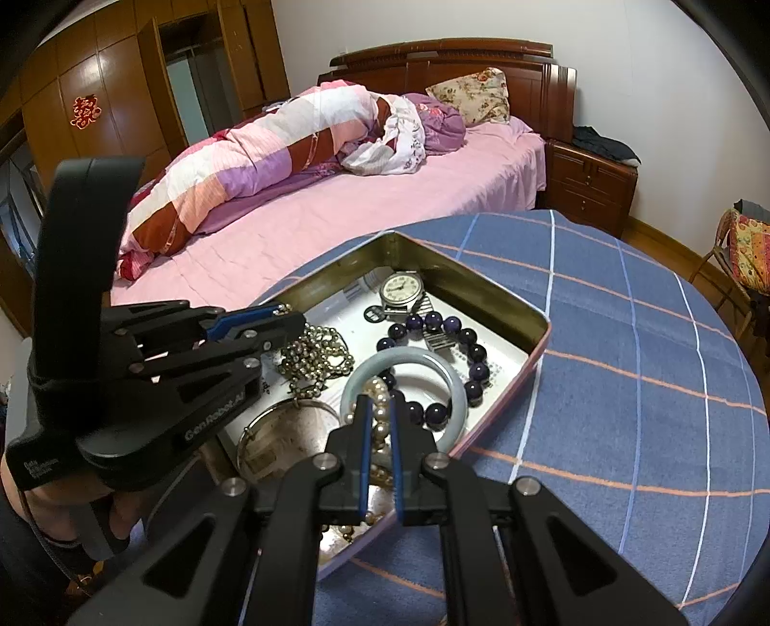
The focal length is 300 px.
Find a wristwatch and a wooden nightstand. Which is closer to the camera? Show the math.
Wristwatch: at (402, 290), depth ≈ 22.6 cm
Wooden nightstand: at (589, 188), depth ≈ 109.3 cm
Depths: 22.6 < 109.3
Answer: wristwatch
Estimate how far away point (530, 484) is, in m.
0.063
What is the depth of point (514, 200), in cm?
95.8
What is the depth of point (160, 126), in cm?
150.3
